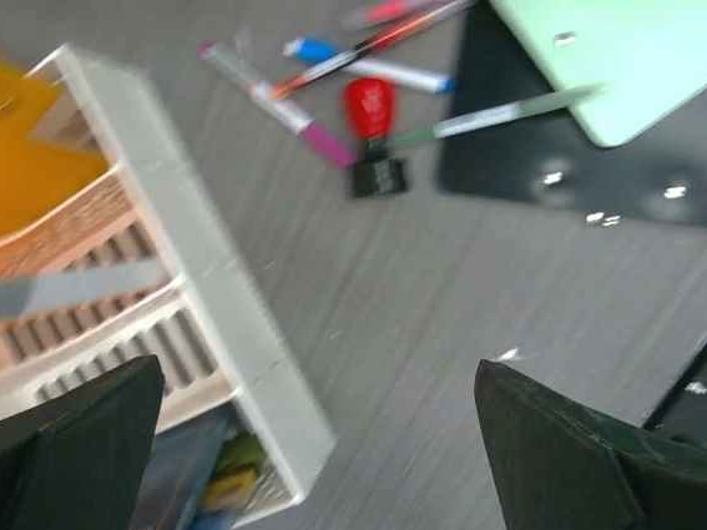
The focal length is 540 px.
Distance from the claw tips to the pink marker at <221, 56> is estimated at 12.7 in.
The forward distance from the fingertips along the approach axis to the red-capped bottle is 8.2 in.
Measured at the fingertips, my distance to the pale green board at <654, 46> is 12.2 in.
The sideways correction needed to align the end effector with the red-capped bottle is 1.5 in to the right.
